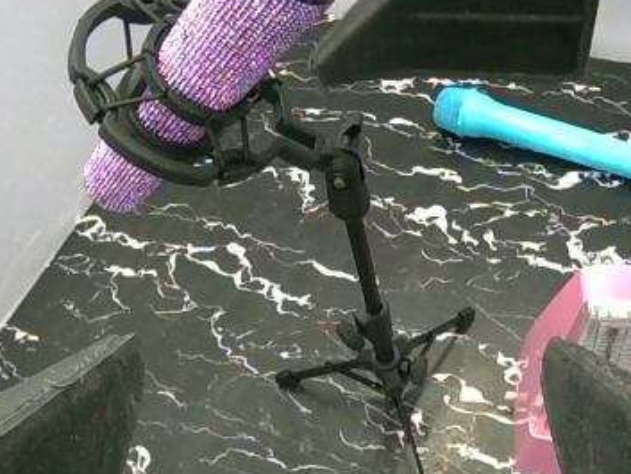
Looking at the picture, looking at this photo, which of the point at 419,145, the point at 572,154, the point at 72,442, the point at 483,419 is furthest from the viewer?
the point at 419,145

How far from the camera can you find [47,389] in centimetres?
10.9

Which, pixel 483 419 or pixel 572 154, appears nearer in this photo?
pixel 483 419

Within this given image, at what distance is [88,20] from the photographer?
30.3 centimetres

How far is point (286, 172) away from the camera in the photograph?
74.9cm

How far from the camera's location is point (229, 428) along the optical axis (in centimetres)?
59.3

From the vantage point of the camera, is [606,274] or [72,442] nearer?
[72,442]

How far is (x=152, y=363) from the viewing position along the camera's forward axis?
2.114 ft

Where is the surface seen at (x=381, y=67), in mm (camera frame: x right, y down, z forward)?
(20, -51, 215)

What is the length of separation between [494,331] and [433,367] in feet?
0.205

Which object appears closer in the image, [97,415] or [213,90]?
[97,415]

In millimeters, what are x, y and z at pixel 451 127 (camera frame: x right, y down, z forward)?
(139, -110, 714)

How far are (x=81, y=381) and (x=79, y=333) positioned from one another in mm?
594

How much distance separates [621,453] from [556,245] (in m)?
0.563

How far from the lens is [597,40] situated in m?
0.775

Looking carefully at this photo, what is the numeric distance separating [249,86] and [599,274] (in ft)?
0.761

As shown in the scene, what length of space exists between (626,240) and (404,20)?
19.86 inches

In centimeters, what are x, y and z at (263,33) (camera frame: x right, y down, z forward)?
(-1.9, -7.4, 26.1)

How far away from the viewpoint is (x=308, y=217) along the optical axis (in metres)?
0.709

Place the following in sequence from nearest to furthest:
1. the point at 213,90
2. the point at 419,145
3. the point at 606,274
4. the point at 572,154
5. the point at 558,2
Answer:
the point at 558,2 → the point at 213,90 → the point at 606,274 → the point at 572,154 → the point at 419,145

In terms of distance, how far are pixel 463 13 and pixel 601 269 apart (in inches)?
9.75

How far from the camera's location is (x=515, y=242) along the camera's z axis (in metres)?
0.648

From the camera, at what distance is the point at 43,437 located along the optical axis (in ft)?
0.339
